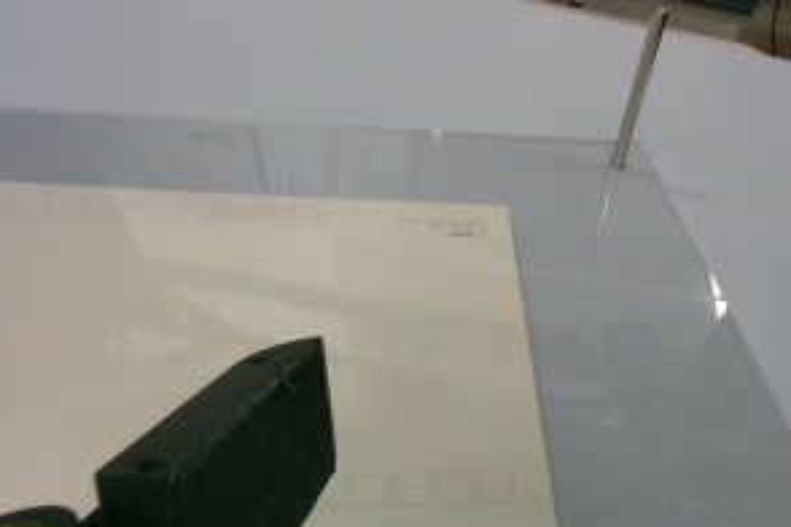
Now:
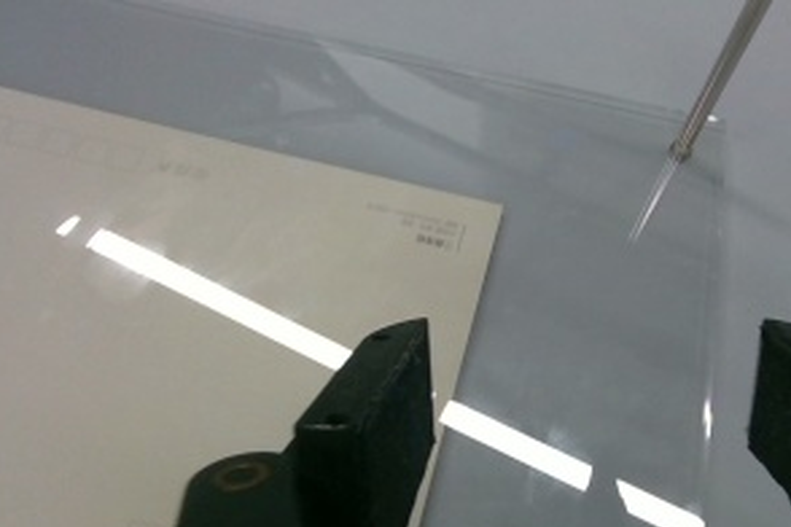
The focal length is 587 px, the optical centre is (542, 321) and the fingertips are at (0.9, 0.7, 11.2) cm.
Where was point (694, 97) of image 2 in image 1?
[618, 125]
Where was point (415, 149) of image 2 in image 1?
[421, 182]
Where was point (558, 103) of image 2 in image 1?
[514, 146]
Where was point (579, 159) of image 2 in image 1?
[547, 176]
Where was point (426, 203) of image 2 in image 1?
[445, 212]
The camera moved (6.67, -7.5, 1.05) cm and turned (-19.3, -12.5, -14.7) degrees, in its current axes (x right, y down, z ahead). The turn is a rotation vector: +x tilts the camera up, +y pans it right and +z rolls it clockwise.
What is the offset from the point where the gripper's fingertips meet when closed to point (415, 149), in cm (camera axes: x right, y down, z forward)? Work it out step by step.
Match in image 1: (421, 182)
Lens distortion: small
Corrected for the turn = (421, 182) rotated by (19.3, 12.5, 14.7) degrees = (614, -63)
Parallax in y = -63 - 149 = -212 px
Pixels from centre = -63 - 321 = -384 px
Depth = (focal length × move down - pixels from centre × move ahead) / parallax = (587 × (-7.5) - (-384) × 1.05) / (-212) = (-4402.5 - (-403.2)) / (-212) = -3999.3 / (-212) = 18.9 cm
Right of the camera = (x - centre x) × depth / focal length = (415 - 542) × 18.9 / 587 = -4.1 cm
Down from the camera = (y - centre y) × depth / focal length = (149 - 321) × 18.9 / 587 = -5.5 cm
From the fingertips = (right, down, depth) - fingertips = (-4.1, -5.5, 18.9) - (0.9, 0.7, 11.2) = (-5.0, -6.2, 7.7) cm
Between the fingers? no
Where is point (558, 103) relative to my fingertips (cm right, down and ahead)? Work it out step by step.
Match in image 1: (514, 146)
Lens distortion: small
Corrected for the turn = (514, 146) rotated by (19.3, 12.5, 14.7) degrees = (734, -94)
Parallax in y = -94 - 103 = -197 px
Pixels from centre = -94 - 321 = -415 px
Depth = (focal length × move down - pixels from centre × move ahead) / parallax = (587 × (-7.5) - (-415) × 1.05) / (-197) = (-4402.5 - (-435.75)) / (-197) = -3966.75 / (-197) = 20.1 cm
Right of the camera = (x - centre x) × depth / focal length = (558 - 542) × 20.1 / 587 = 0.5 cm
Down from the camera = (y - centre y) × depth / focal length = (103 - 321) × 20.1 / 587 = -7.5 cm
From the fingertips = (right, down, depth) - fingertips = (0.5, -7.5, 20.1) - (0.9, 0.7, 11.2) = (-0.4, -8.2, 8.9) cm
Between the fingers? no
